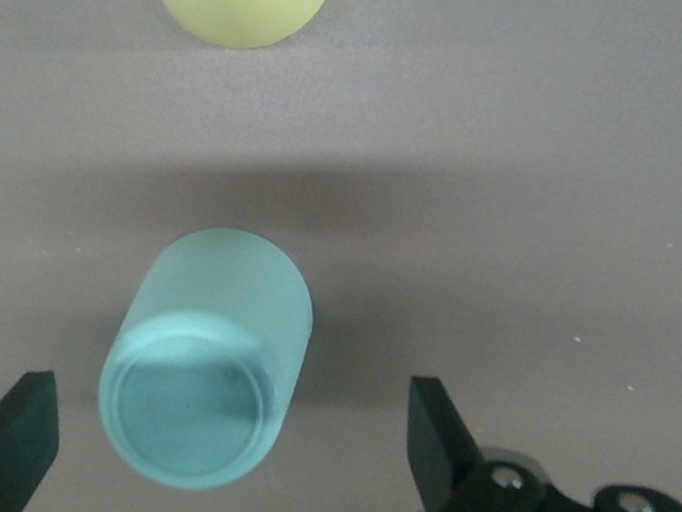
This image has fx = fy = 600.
If this photo were flipped vertically, which side would the light blue cup be on, left or right?
left
Which side of centre would the light blue cup appear on in a copy of this photo wrongly mirrored left-to-right twice, right or left?
left
